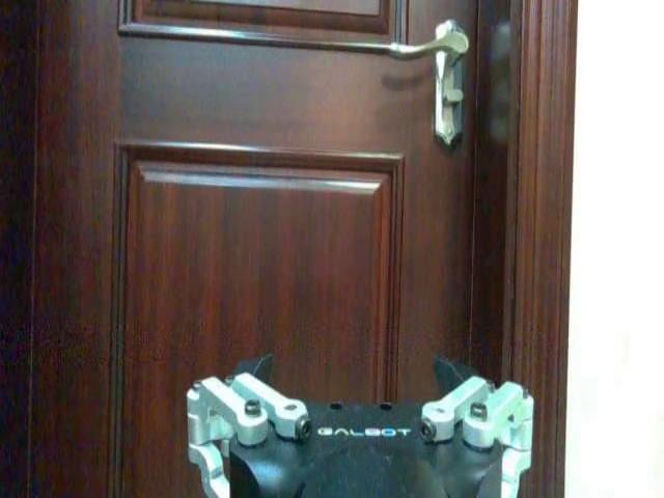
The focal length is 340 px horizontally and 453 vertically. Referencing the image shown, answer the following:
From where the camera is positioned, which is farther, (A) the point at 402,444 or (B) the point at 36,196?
(B) the point at 36,196

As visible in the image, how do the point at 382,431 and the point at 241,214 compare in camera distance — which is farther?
the point at 241,214

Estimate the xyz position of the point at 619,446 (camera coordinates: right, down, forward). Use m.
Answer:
(0.376, 0.192, 0.449)

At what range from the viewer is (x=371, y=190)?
1.785ft

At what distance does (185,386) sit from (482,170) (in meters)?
0.534

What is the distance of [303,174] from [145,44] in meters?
0.292

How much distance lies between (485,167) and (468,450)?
455 millimetres

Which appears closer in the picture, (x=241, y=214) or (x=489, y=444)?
(x=489, y=444)

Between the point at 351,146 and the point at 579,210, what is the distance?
0.326 metres

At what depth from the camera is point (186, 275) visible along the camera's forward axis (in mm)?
535

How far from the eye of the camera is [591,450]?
449 millimetres

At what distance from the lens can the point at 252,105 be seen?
21.05 inches

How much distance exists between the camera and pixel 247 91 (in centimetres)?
53.4

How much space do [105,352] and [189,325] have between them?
0.135 meters

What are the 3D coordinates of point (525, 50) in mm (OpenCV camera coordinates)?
(244, -200, 438)

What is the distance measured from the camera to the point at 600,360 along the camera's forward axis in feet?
1.470

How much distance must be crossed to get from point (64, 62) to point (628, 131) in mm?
821

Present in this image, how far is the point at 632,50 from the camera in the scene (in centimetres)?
44.5

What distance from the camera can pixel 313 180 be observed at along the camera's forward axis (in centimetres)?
54.1

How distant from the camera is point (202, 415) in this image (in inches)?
6.18

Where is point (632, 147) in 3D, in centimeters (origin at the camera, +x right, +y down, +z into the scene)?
(39.0, -10.6, 44.6)
